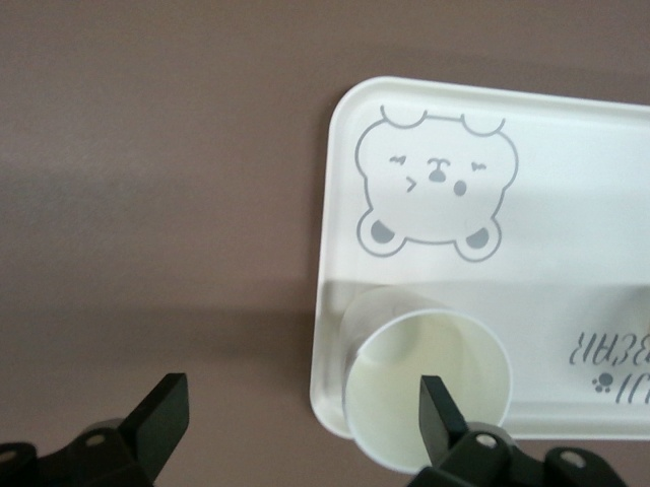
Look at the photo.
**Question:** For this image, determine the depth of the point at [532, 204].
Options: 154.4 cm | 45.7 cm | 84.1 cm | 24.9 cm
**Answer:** 24.9 cm

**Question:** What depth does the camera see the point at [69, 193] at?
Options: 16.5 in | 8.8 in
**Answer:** 8.8 in

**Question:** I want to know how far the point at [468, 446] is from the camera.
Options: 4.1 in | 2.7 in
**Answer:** 4.1 in

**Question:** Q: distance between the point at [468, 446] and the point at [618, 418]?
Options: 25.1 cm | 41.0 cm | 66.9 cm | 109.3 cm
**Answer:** 25.1 cm

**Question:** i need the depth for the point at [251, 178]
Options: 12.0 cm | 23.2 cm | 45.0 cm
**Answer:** 23.2 cm

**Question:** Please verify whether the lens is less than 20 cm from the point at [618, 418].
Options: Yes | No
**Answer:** No

